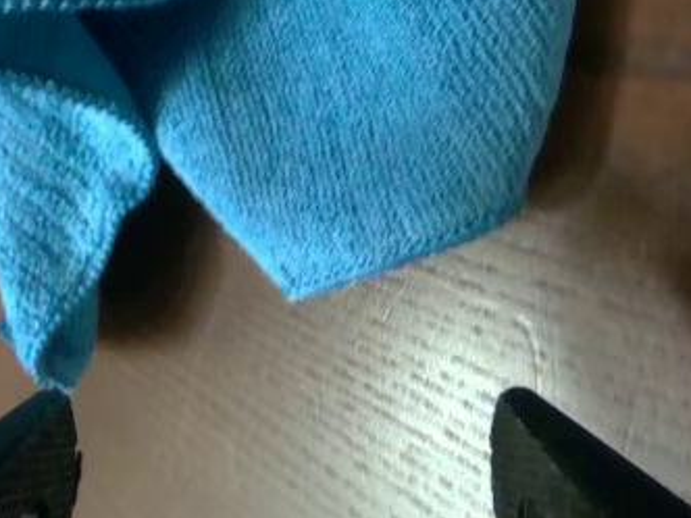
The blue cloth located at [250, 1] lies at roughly 15 cm from the camera.
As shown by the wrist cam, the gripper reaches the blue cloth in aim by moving up.
